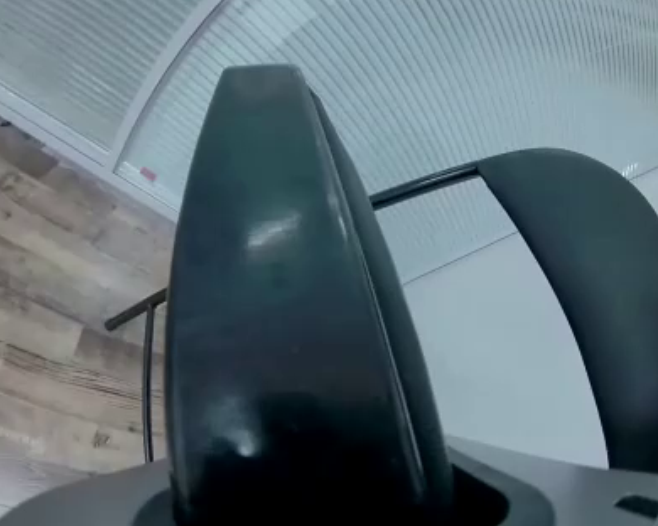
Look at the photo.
the surface at (387, 112) camera distance (inches) = 25.1
the surface at (113, 275) depth estimate (inches) = 22.2
the surface at (559, 418) distance from lens (inches) = 23.4
